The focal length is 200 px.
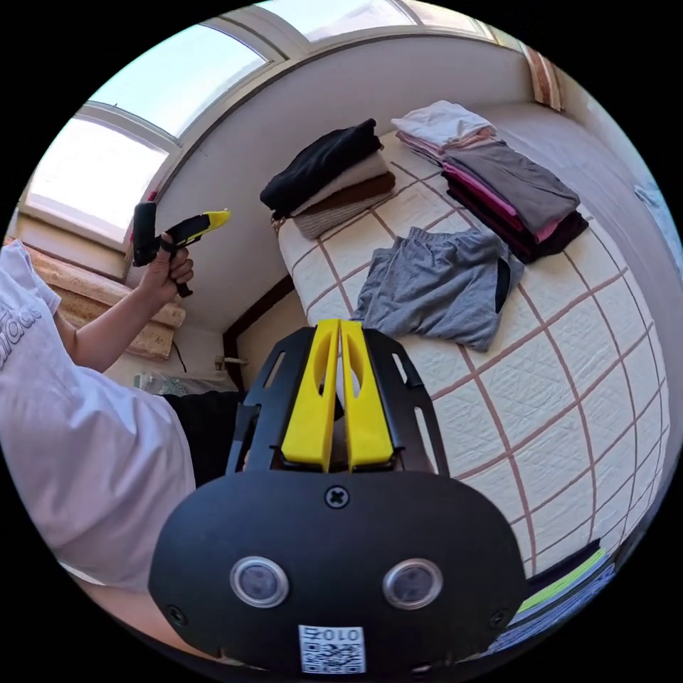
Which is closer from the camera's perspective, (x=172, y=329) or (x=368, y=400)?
(x=368, y=400)

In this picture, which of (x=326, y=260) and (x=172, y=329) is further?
(x=172, y=329)

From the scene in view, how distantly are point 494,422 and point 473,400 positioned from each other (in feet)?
0.181

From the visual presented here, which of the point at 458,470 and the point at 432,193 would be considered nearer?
the point at 458,470

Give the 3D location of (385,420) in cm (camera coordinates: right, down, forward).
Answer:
(1.6, 2.6, 7.0)

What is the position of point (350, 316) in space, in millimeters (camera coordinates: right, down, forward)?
(16, -69, 413)

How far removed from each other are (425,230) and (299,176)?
0.304m

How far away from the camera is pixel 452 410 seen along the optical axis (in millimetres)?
295

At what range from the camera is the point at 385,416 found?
0.233 feet

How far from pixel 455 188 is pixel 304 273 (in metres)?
0.435

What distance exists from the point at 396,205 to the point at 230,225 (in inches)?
30.04

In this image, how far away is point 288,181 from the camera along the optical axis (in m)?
0.350

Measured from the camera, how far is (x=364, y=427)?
68mm

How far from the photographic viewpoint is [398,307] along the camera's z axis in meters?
0.356

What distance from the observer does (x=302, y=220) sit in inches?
17.54

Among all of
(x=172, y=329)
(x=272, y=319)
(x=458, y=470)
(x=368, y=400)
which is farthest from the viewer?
(x=272, y=319)

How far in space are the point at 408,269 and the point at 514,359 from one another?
25.6 centimetres

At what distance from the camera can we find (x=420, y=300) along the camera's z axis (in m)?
0.328

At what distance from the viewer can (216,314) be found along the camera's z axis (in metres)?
1.133

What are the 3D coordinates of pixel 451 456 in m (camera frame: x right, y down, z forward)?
(0.184, 0.180, 0.278)

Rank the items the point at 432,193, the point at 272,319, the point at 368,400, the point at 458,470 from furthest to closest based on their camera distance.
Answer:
1. the point at 272,319
2. the point at 432,193
3. the point at 458,470
4. the point at 368,400

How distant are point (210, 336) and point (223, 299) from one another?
0.306 metres

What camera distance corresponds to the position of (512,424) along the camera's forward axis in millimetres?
243
